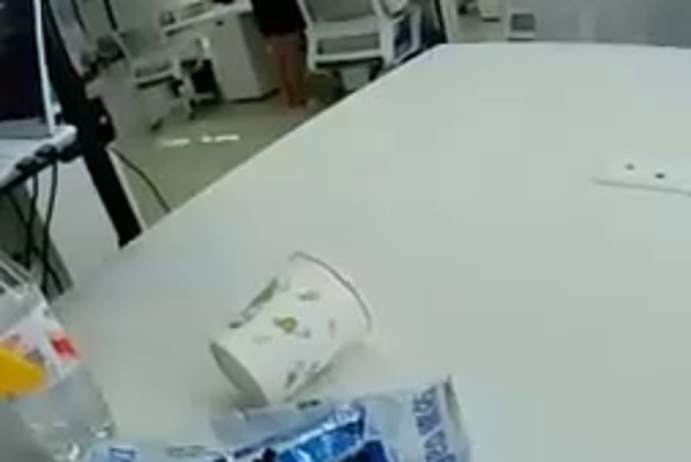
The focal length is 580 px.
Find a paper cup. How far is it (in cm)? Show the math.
Position in the image: (307, 315)
Edge pixels: (254, 298), (326, 370)
Apparent span = sqrt((326 - 254)**2 + (370 - 298)**2) = 102 px
Actual span ~ 5.9 cm
Depth = focal length * actual span / apparent span = 580 * 5.9 / 102 = 33.5 cm
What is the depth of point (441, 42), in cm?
326.3
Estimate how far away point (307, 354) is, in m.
0.327
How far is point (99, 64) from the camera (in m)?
4.540
